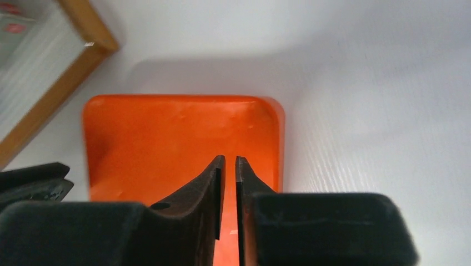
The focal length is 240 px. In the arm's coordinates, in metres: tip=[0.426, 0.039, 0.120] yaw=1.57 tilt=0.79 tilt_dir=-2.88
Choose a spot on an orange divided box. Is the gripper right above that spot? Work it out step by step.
Orange divided box: at (158, 136)
Spot straight below the gripper: (246, 150)
Gap right in the image: about -0.075 m
Gap up in the image: about 0.009 m
Image right, in the arm's axes = (cos(yaw), sin(yaw)) = (cos(1.57), sin(1.57)) = (0.001, 1.000)
Image up, in the arm's axes = (-sin(yaw), cos(yaw)) = (-1.000, 0.001)
Move = gap right * image right + gap up * image up = -0.075 * (0.001, 1.000) + 0.009 * (-1.000, 0.001) = (-0.009, -0.075) m
Goal = tip + move = (0.426, 0.039) + (-0.009, -0.075) = (0.417, -0.036) m
Length of the move = sqrt((-0.009)^2 + (-0.075)^2) = 0.076 m
Lined up (within 0.02 m)? 0.076 >= 0.02, so no
